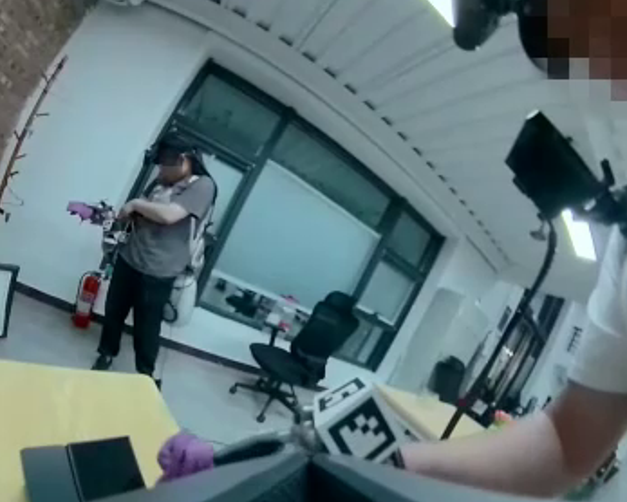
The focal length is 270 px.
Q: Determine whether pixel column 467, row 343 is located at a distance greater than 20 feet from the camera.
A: no
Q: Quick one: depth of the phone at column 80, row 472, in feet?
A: 0.5 feet
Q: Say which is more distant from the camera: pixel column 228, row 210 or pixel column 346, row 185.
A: pixel column 346, row 185
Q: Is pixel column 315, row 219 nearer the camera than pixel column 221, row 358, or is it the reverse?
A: pixel column 221, row 358
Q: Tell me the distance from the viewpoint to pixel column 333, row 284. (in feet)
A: 9.8 feet
